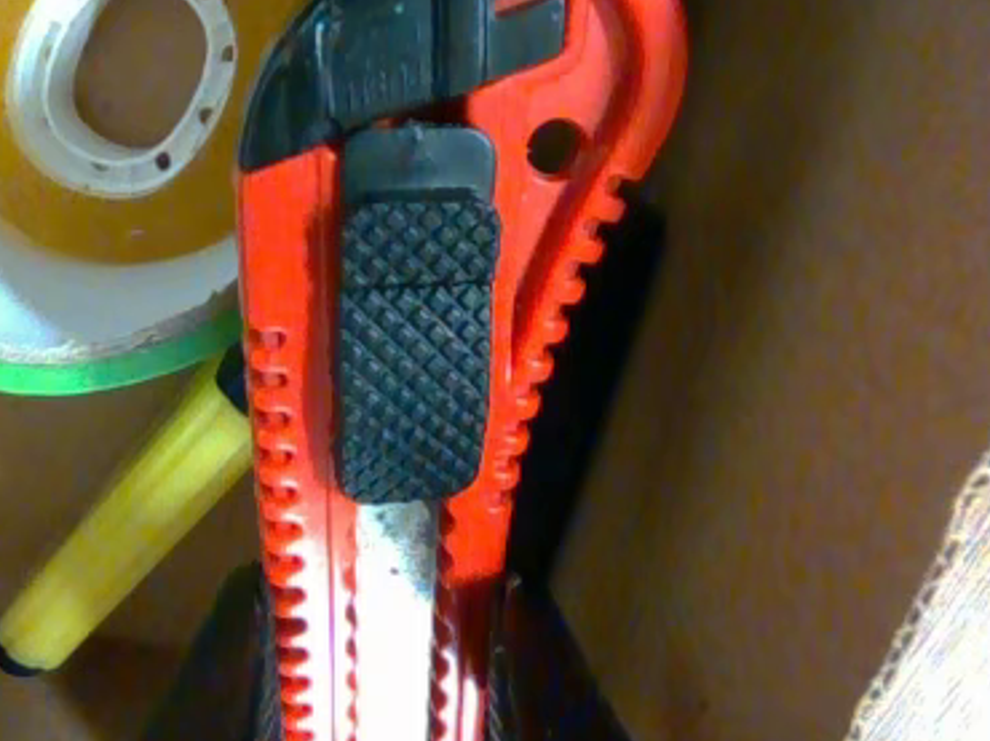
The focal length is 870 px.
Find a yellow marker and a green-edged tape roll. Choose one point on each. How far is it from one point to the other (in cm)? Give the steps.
Yellow marker: pixel (188, 464), depth ≈ 13.2 cm
Green-edged tape roll: pixel (17, 378), depth ≈ 11.4 cm
Offset across the image ≈ 2.3 cm
Depth offset = 13.2 − 11.4 = 1.8 cm
Total distance = √(offset across the image² + depth offset²) = √(2.3² + 1.8²) = 2.9 cm
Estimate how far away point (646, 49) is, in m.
0.07
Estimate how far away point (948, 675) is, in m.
0.19
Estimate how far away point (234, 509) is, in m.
0.17
